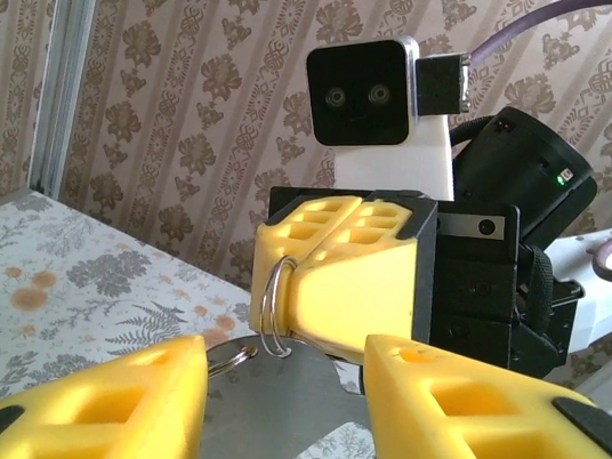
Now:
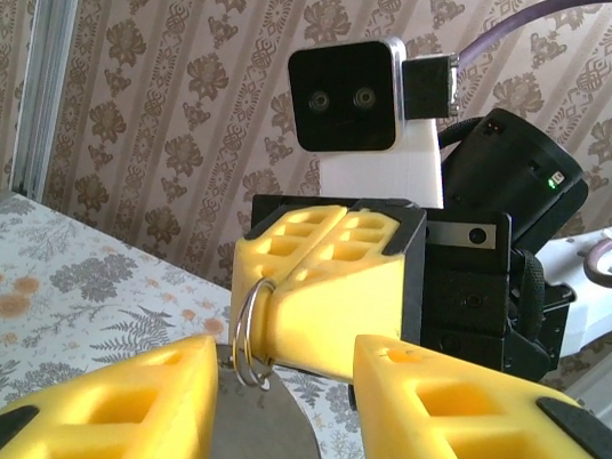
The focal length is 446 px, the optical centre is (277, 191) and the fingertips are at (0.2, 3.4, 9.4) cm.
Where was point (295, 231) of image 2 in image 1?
[313, 218]
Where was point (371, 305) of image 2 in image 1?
[385, 286]
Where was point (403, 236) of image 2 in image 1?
[416, 223]
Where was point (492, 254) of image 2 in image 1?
[501, 244]
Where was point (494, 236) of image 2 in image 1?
[503, 228]
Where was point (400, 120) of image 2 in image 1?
[413, 116]
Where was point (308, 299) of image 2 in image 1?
[327, 277]
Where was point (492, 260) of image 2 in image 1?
[501, 251]
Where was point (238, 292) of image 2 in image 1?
[260, 271]
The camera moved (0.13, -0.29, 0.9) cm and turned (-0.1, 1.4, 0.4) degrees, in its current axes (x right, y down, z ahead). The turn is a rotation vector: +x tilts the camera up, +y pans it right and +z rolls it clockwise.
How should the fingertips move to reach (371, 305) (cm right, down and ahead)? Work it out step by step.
Same point in image 1: (385, 286)
Lens distortion: small
With the camera's turn undone = (385, 286) rotated by (0.1, -1.4, -0.4) degrees = (374, 284)
Disparity in y = 284 - 305 = -21 px
Pixels from centre = 284 - 191 = 93 px
Depth = (focal length * move down - pixels from centre * move ahead) / disparity = (446 * (-0.29) - 93 * 0.9) / (-21) = (-129.34 - 83.7) / (-21) = -213.04 / (-21) = 10.1 cm
Right of the camera = (x - centre x) * depth / focal length = (371 - 277) * 10.1 / 446 = 2.1 cm
Down from the camera = (y - centre y) * depth / focal length = (305 - 191) * 10.1 / 446 = 2.6 cm
Offset = (right, down, depth) - fingertips = (2.1, 2.6, 10.1) - (0.2, 3.4, 9.4) = (1.9, -0.8, 0.7) cm
Between the fingers? maybe
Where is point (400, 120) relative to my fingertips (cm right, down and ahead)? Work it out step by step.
Same point in image 1: (413, 116)
Lens distortion: small
With the camera's turn undone = (413, 116) rotated by (0.1, -1.4, -0.4) degrees = (401, 115)
Disparity in y = 115 - 120 = -5 px, too small to triangulate
Depth ~ 16.7 cm
Right of the camera = (x - centre x) * depth / focal length = (400 - 277) * 16.7 / 446 = 4.6 cm
Down from the camera = (y - centre y) * depth / focal length = (120 - 191) * 16.7 / 446 = -2.7 cm
Offset = (right, down, depth) - fingertips = (4.6, -2.7, 16.7) - (0.2, 3.4, 9.4) = (4.4, -6.1, 7.3) cm
Between the fingers? no
